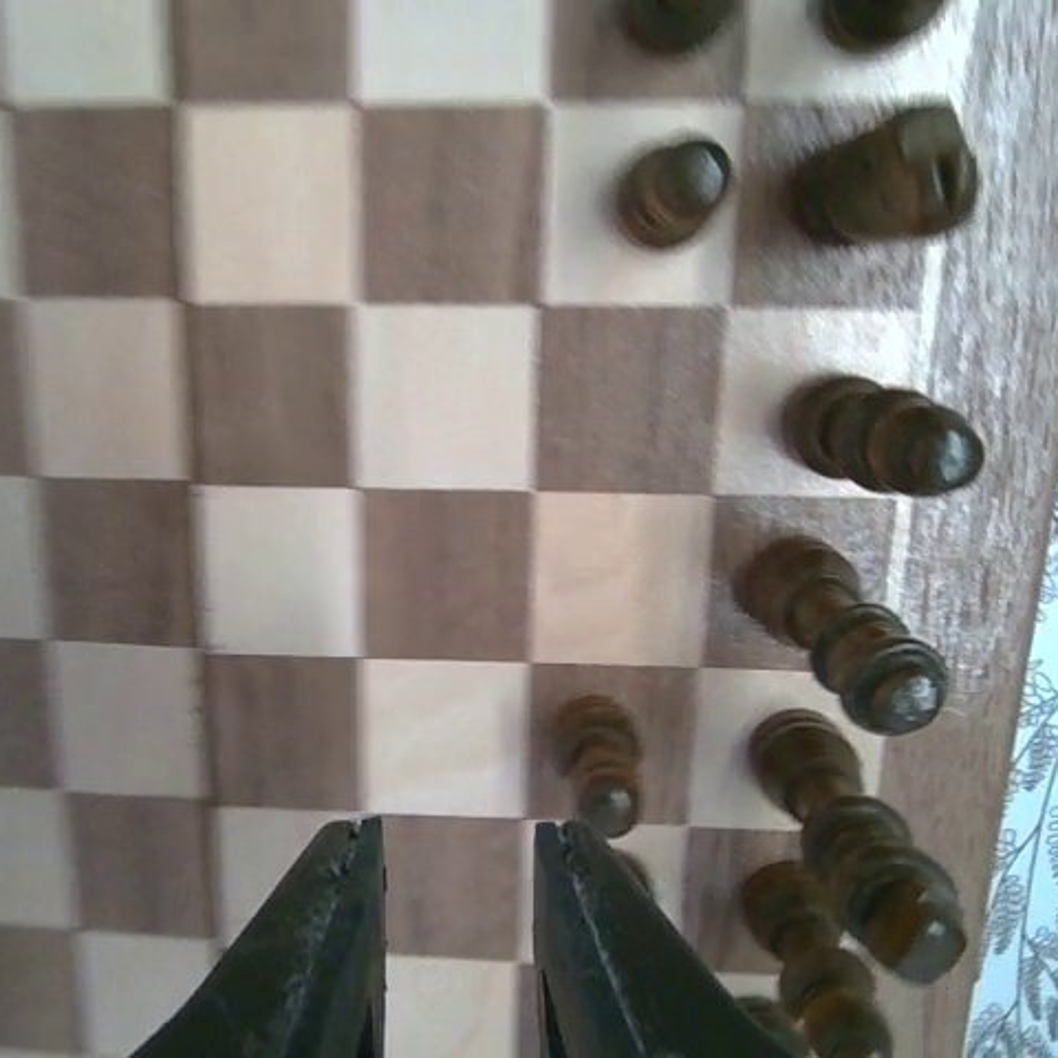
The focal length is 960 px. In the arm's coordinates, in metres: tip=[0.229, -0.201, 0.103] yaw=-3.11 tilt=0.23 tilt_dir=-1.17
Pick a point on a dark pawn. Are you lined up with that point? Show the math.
Dark pawn: pixel (596, 763)
Spot straight below the gripper: (493, 629)
Gap right in the picture ≈ 0.017 m
Gap up in the picture ≈ -0.017 m
Picture right, in the arm's axes = (cos(yaw), sin(yaw)) = (cos(-3.11), sin(-3.11)) = (-1.000, -0.032)
Picture up, in the arm's axes = (-sin(yaw), cos(yaw)) = (0.032, -1.000)
Move = gap right * picture right + gap up * picture up = 0.017 * (-1.000, -0.032) + (-0.017) * (0.032, -1.000) = (-0.018, 0.016) m
Goal = tip + move = (0.229, -0.201) + (-0.018, 0.016) = (0.211, -0.185) m
Length of the move = sqrt((-0.018)^2 + 0.016^2) = 0.024 m
Lined up (within 0.02 m)? 0.024 >= 0.02, so no
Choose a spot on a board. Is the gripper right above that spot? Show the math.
Board: pixel (272, 375)
Spot straight below the gripper: (493, 629)
Gap right in the picture ≈ -0.037 m
Gap up in the picture ≈ 0.045 m
Picture right, in the arm's axes = (cos(yaw), sin(yaw)) = (cos(-3.11), sin(-3.11)) = (-1.000, -0.032)
Picture up, in the arm's axes = (-sin(yaw), cos(yaw)) = (0.032, -1.000)
Move = gap right * picture right + gap up * picture up = -0.037 * (-1.000, -0.032) + 0.045 * (0.032, -1.000) = (0.038, -0.044) m
Goal = tip + move = (0.229, -0.201) + (0.038, -0.044) = (0.267, -0.245) m
Length of the move = sqrt(0.038^2 + (-0.044)^2) = 0.058 m
Lined up (within 0.02 m)? 0.058 >= 0.02, so no
